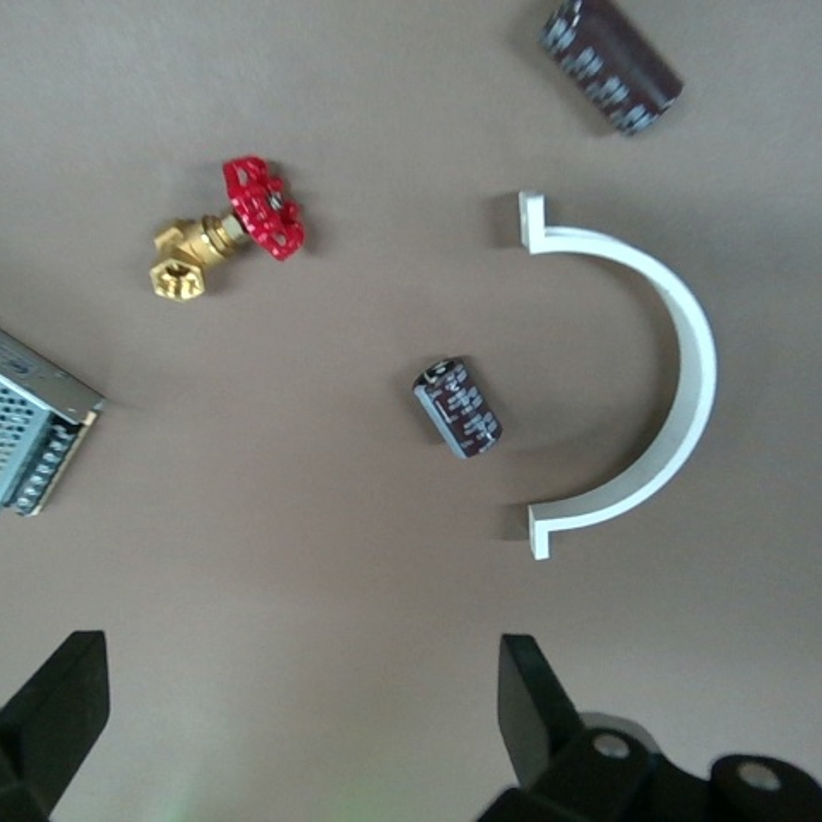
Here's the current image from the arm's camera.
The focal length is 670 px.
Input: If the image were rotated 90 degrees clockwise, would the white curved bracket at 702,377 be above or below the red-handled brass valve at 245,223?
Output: Below
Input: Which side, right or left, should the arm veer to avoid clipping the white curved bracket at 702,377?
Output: Left
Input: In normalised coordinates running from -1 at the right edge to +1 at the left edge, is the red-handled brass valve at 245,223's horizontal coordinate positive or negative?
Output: Positive
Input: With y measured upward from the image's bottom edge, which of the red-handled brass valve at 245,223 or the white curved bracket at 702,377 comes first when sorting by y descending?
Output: The red-handled brass valve
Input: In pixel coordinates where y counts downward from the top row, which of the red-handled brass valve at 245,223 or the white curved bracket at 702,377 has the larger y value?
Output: The white curved bracket
